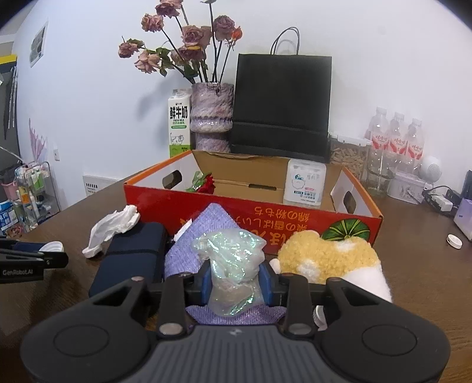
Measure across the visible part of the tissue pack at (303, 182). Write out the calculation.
Real span ≈ 6.4 cm
Opposite edges: (285, 180), (324, 186)
Apparent span = √((324 - 285)² + (186 - 180)²) = 39 px
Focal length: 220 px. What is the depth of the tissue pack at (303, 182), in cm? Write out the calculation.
Distance from the camera = focal length · real span / apparent span = 220 · 6.4 / 39 = 36.1 cm
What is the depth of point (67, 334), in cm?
4.1
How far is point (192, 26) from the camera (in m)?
0.380
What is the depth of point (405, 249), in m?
0.269
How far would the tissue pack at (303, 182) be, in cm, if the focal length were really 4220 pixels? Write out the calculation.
Distance from the camera = focal length · real span / apparent span = 4220 · 6.4 / 39 = 692.5 cm
